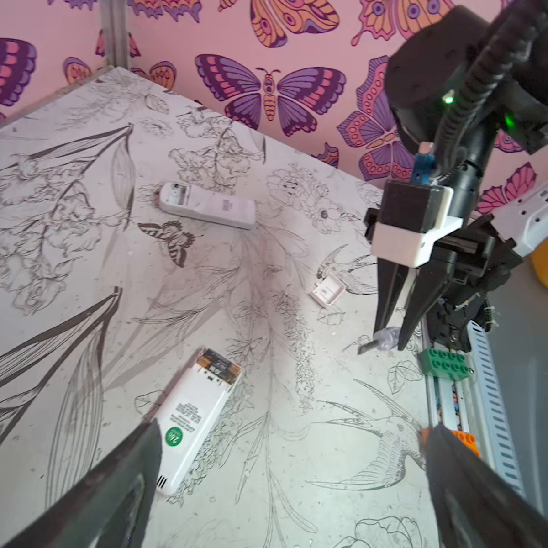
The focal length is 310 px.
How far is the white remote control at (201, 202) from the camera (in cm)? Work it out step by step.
Physical span ≈ 14.7 cm
Endpoints: (158, 194), (255, 214)
Span in the image = √((255 − 158)² + (214 − 194)²) = 99 px
Distance = focal length × physical span / span in the image = 310 × 14.7 / 99 = 46.0 cm
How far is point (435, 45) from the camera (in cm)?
21.5
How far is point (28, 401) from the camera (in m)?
0.285
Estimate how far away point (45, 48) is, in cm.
53.0
